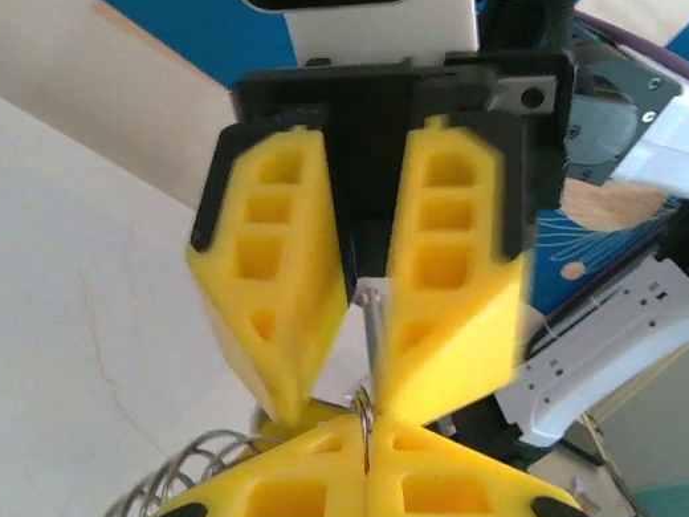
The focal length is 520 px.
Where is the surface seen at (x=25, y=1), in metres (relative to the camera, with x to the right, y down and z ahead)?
(-0.337, -0.271, 0.553)

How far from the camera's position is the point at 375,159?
14.7cm

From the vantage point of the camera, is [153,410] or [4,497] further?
[153,410]

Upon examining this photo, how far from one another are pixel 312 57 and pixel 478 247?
0.291ft

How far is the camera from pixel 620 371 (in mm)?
425

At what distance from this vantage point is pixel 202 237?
0.11 m

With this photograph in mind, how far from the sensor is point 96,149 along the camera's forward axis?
25.67 inches

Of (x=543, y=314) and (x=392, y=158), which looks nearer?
(x=392, y=158)

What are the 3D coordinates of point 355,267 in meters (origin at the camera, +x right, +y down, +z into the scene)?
(0.004, 0.003, 0.166)

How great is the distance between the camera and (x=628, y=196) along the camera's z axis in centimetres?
72.5

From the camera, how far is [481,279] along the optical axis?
95mm

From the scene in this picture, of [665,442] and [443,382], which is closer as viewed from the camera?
[443,382]

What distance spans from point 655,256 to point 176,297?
43.2 cm

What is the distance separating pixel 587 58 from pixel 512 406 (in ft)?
1.14

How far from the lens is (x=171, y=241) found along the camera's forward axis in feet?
1.85

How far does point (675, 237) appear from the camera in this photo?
404 mm

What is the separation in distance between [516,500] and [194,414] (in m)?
0.41

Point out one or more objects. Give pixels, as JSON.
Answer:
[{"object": "keyring", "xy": [365, 414]}]
